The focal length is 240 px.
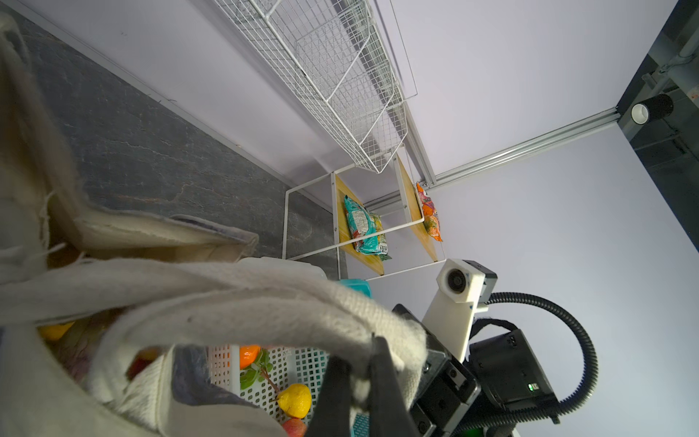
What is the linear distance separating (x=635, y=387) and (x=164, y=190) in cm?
113.0

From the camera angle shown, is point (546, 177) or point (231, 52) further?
point (546, 177)

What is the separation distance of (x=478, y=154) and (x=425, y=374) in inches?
30.93

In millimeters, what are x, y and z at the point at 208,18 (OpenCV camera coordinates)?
(-231, -292, 388)

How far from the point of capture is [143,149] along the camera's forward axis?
15.74 inches

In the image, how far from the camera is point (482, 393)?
24.9 centimetres

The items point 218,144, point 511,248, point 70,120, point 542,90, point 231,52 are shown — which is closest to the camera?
point 70,120

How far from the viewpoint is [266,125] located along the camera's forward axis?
0.591 m

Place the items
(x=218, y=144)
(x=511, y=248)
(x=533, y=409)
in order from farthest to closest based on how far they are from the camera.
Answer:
(x=511, y=248), (x=218, y=144), (x=533, y=409)

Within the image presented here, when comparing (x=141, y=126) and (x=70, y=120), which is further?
(x=141, y=126)

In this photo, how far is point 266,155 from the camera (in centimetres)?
67.3

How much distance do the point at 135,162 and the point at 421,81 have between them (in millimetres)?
535

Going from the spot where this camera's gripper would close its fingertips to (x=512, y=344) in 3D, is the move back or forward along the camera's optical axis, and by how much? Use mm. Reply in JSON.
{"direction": "forward", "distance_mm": 152}

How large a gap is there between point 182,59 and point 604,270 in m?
1.107

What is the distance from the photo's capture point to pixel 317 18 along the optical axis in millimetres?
399

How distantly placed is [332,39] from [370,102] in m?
0.155

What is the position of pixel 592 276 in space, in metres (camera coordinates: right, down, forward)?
(0.674, 0.162, 0.691)

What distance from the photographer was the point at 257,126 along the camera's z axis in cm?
58.8

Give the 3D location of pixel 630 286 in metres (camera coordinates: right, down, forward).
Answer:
(0.740, 0.178, 0.655)

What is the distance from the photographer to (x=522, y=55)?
508 mm

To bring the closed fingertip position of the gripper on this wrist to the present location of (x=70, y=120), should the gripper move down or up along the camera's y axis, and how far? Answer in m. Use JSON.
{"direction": "up", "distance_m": 0.170}

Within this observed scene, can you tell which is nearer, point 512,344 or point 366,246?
point 512,344

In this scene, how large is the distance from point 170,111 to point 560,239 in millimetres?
1041

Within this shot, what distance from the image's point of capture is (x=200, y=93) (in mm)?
486

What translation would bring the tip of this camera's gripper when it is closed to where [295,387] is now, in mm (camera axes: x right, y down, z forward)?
(-114, 266, 390)

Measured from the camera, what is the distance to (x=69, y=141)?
1.046 feet

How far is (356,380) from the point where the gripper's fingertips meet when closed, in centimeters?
1.5
